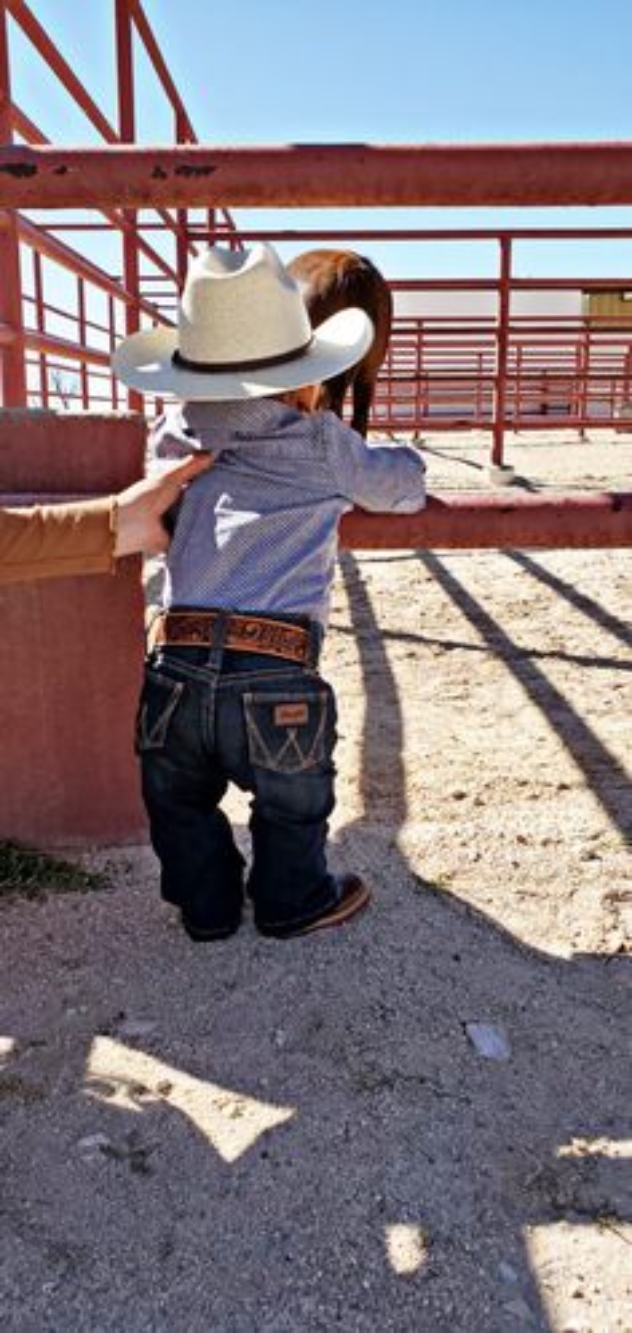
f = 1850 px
(1) Length of the straight line joining the blue striped shirt located at (271, 501) and the straw cowboy hat located at (242, 335)? (Unit: m)
Solution: 0.19
(2) Length of the straight line joining the dark blue jeans located at (250, 753) and the point at (282, 477)? (Unit: m)
Solution: 0.32
(3) Length of the straight line joining the point at (274, 734) and the hat brim located at (242, 384)? (Unit: m)
Solution: 0.40
(4) Length of the straight line joining the point at (317, 954) and the point at (373, 986)? (Unit: m)
Solution: 0.10
(5) From where this photo was taken, how far away is the dark blue jeans? (Unit: m)
Solution: 2.10
(6) How far is the blue striped shirt from me, looking through this camera? (Unit: m)
Solution: 2.12
